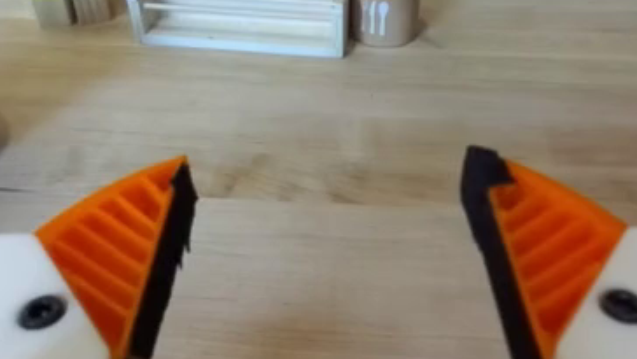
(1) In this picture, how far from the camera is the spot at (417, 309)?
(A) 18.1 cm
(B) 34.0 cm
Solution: B
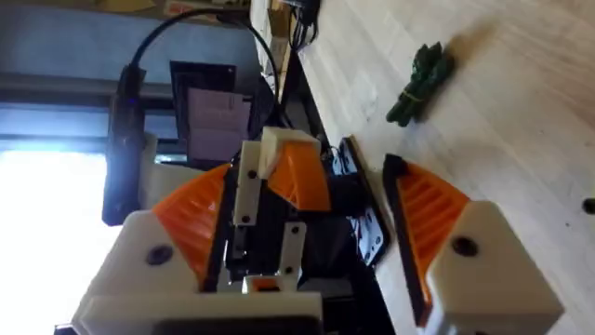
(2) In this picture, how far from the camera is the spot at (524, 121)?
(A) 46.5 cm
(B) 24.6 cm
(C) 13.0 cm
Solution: B
